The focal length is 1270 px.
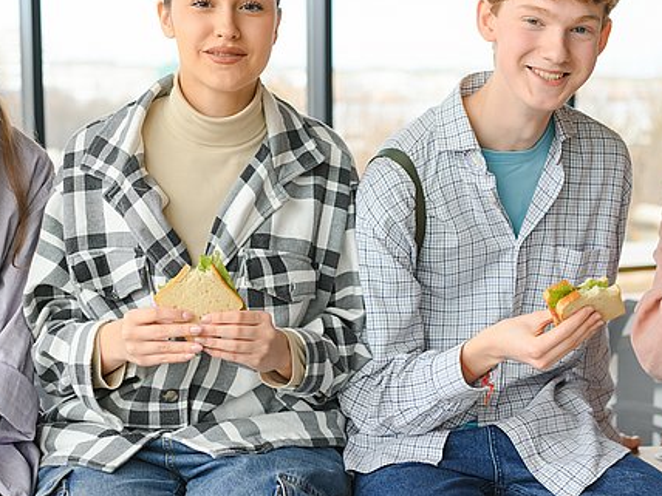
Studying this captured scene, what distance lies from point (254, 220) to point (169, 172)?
18 cm

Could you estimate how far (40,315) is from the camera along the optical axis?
2.15 metres

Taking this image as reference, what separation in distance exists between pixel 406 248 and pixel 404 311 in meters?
0.11

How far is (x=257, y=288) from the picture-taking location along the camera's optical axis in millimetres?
2140

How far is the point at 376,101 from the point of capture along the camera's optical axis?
18.6 feet

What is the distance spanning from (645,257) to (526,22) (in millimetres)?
4055

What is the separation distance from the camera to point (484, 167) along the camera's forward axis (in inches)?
87.3

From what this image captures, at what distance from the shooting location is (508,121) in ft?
7.37

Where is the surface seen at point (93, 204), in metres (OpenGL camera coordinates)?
(-0.40, 0.07, -2.16)

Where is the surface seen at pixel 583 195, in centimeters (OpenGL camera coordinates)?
(45, 9, -226)

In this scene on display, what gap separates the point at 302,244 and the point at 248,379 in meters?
0.25

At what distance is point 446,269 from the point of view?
7.23ft

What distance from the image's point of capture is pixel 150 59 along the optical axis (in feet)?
17.3

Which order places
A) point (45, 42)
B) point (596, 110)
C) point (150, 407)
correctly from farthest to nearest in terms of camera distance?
point (596, 110) → point (45, 42) → point (150, 407)

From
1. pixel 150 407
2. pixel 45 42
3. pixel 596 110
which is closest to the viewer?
pixel 150 407

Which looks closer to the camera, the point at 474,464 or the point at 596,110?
the point at 474,464

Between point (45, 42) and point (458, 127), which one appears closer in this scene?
point (458, 127)

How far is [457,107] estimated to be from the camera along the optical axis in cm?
226

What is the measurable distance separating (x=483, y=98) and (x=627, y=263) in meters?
3.80

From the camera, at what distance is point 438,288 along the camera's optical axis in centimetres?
221

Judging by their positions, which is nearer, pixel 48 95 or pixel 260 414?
pixel 260 414

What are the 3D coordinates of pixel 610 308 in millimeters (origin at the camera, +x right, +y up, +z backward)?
(443, -96, -2009)

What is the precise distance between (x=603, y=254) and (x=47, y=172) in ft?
3.36
